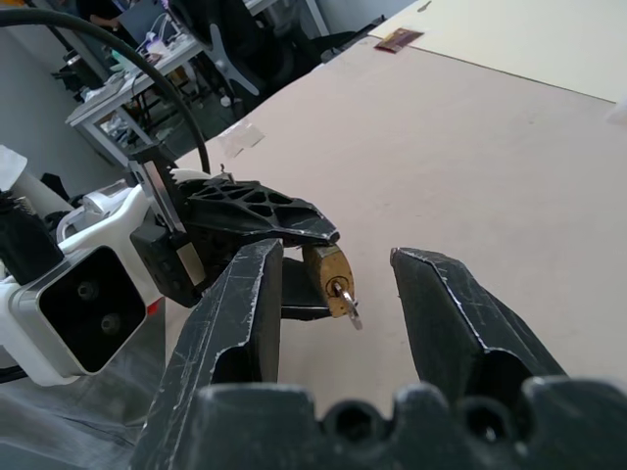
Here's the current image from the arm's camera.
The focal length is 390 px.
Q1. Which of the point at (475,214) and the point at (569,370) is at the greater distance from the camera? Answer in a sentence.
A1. That would be the point at (475,214).

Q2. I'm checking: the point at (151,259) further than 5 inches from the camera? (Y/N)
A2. Y

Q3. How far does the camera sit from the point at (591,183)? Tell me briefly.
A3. Close to 9.4 inches.

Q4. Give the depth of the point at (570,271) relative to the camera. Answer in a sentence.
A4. I'd estimate 8.2 inches.

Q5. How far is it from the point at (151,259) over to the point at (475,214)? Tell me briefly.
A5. Looks like 8.2 inches.

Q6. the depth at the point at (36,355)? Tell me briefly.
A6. Roughly 5.4 inches.

